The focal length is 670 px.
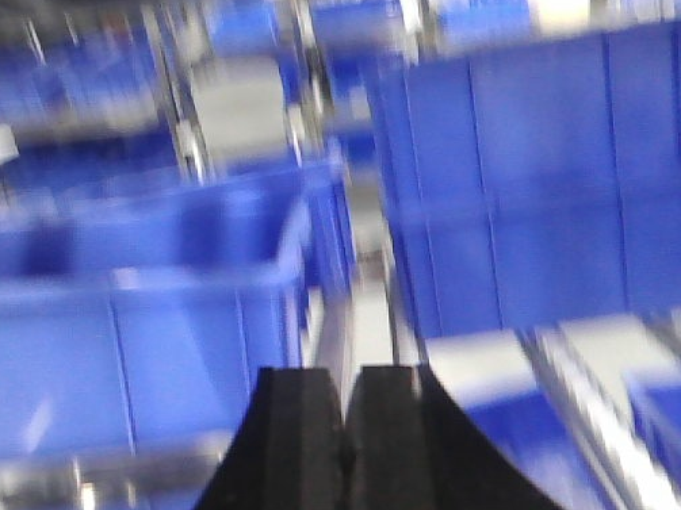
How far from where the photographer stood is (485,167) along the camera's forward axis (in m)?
0.723

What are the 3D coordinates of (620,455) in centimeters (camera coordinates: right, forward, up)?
(20.9, 51.2, -14.9)

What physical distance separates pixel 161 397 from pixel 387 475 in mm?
545

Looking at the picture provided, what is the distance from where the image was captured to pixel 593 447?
57.4 centimetres

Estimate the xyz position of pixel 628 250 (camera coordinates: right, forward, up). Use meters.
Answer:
(0.311, 0.731, 0.005)

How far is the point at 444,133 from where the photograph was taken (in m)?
0.716

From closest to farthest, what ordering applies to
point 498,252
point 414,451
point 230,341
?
point 414,451, point 230,341, point 498,252

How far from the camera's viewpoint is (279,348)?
574 mm

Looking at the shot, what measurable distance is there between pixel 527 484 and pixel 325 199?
2.476 feet

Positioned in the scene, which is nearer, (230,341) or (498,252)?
(230,341)

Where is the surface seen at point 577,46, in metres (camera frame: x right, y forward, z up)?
(0.237, 0.668, 0.209)

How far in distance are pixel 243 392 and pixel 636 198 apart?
17.76 inches

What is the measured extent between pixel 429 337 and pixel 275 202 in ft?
0.867

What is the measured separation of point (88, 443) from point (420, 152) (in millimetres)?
438

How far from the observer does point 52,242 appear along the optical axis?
846 millimetres

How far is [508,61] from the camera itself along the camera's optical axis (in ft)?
2.224

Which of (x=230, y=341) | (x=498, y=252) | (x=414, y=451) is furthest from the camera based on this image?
(x=498, y=252)

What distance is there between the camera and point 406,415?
0.331ft

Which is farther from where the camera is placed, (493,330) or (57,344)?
(493,330)

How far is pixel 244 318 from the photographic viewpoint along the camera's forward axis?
1.867ft

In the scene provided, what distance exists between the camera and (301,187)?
2.815 feet

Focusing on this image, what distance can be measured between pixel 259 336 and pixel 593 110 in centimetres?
41.4
